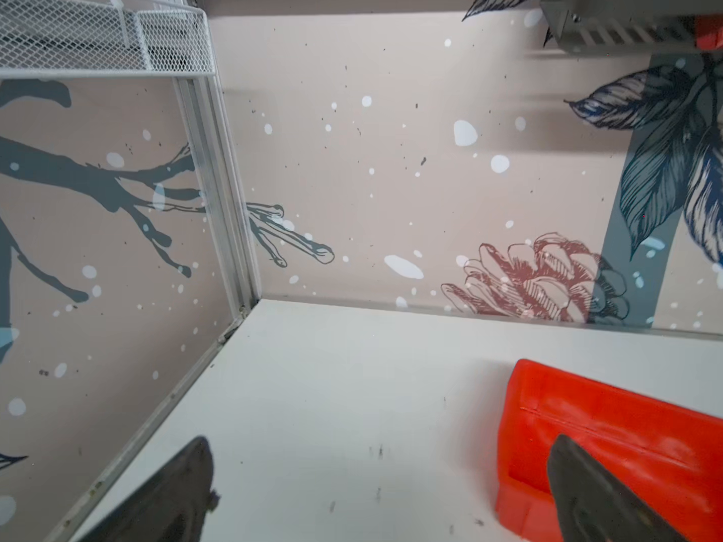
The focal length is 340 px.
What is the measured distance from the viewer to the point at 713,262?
0.431 metres

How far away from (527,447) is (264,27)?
0.533 meters

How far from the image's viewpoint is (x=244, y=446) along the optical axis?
0.350 meters

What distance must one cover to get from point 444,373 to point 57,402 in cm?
39.2

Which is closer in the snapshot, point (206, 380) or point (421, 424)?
point (421, 424)

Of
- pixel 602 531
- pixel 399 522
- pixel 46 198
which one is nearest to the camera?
pixel 602 531

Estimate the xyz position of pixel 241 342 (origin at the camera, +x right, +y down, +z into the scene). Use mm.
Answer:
(-163, 91, 478)

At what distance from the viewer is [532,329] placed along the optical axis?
46.5 centimetres

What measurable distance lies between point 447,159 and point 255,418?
14.81 inches

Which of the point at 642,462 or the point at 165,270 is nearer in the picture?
the point at 642,462

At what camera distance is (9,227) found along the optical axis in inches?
11.43

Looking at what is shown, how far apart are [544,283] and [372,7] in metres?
0.417

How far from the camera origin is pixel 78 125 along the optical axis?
1.093 ft

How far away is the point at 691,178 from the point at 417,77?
0.361m

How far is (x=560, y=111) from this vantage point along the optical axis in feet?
1.303

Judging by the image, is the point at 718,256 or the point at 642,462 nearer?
the point at 642,462

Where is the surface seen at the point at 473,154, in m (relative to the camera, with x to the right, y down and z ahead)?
(0.151, -0.146, 0.439)

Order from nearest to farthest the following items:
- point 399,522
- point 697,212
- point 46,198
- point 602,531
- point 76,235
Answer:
point 602,531
point 399,522
point 46,198
point 76,235
point 697,212

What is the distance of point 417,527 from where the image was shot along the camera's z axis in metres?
0.279

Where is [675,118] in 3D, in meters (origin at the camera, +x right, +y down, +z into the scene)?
(0.371, -0.169, 0.375)

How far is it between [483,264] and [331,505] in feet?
1.152

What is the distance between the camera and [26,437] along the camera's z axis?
316 millimetres

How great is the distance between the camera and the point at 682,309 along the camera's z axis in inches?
18.21
